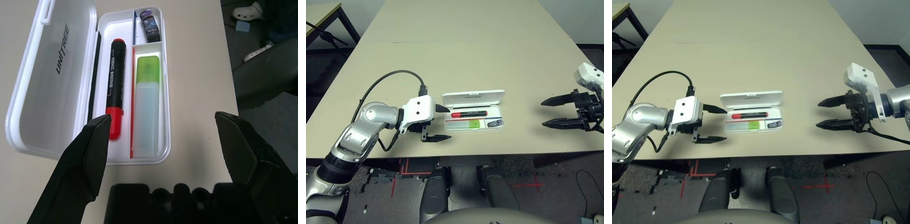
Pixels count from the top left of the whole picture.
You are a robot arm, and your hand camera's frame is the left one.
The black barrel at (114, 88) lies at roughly 20cm from the camera.
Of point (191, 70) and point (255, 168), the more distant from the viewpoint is point (191, 70).
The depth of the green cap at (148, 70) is 21cm.
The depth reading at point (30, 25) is 27cm.
